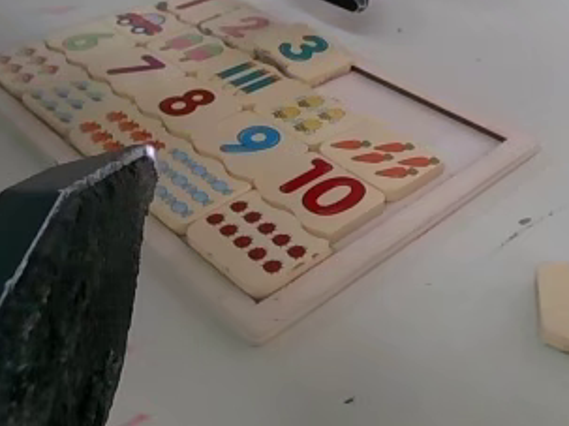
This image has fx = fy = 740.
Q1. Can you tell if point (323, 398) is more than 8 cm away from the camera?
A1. yep

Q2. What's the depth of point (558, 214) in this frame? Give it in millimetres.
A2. approx. 225 mm

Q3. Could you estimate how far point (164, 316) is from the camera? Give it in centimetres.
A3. approx. 19.7 cm

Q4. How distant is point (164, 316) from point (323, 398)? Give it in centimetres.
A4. approx. 4.8 cm

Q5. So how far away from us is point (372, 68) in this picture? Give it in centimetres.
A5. approx. 29.5 cm

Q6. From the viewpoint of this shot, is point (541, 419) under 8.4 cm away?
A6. nope

